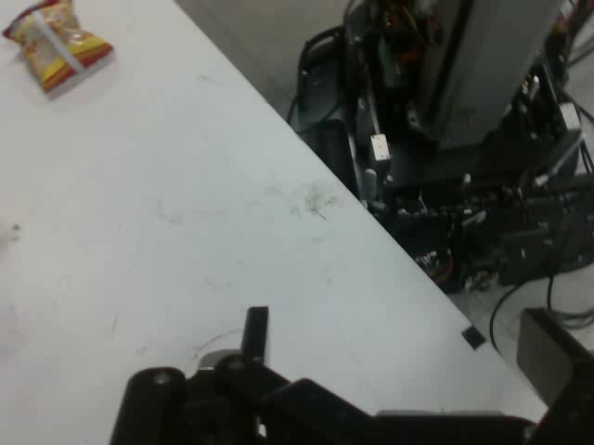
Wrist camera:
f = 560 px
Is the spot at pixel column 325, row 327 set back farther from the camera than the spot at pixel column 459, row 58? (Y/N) N.
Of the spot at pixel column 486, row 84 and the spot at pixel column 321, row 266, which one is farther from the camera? spot at pixel column 486, row 84
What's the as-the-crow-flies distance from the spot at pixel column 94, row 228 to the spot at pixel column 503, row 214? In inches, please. 24.8
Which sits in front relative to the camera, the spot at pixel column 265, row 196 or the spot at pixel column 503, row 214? spot at pixel column 265, row 196
